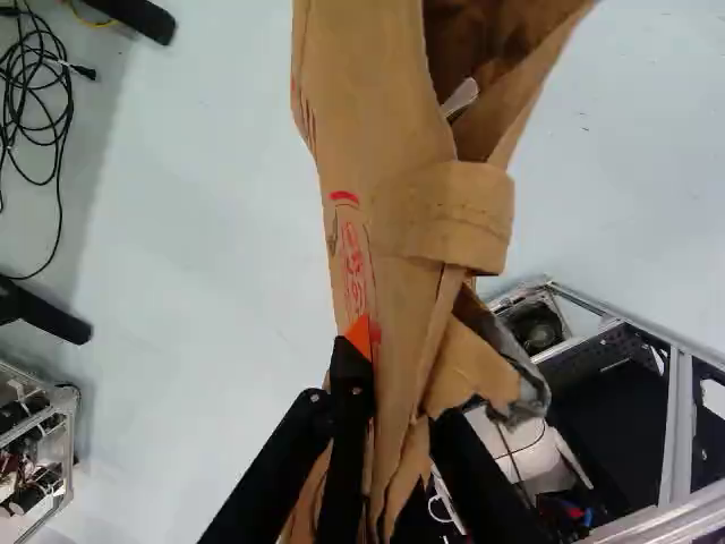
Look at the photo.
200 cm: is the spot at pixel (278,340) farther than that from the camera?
Nope.
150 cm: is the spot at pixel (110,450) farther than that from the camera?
Nope.
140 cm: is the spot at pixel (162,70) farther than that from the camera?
Nope.
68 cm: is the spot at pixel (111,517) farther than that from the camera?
Yep.
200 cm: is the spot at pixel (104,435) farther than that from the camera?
Nope.
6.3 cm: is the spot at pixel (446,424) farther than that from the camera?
Yep.
